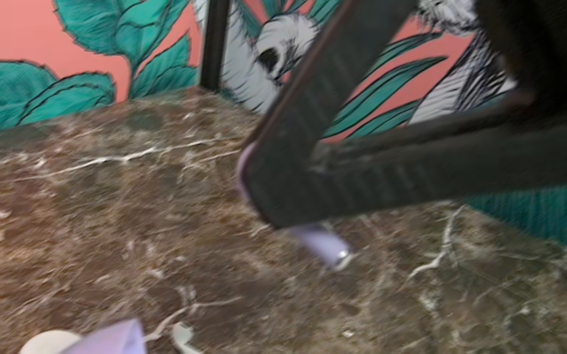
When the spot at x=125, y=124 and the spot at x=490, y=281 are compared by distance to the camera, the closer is the spot at x=490, y=281.
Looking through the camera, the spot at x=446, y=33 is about 69.4 centimeters away.
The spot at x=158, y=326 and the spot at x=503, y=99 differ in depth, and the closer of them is the spot at x=503, y=99.
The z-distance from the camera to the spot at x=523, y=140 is 9.1 centimeters.
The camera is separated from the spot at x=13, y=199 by 43.3 centimeters.
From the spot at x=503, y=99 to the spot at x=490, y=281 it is 42.7 centimeters.
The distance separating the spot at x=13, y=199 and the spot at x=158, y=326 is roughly 21.9 centimeters.
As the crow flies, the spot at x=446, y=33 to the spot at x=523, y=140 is 64.7 centimeters.
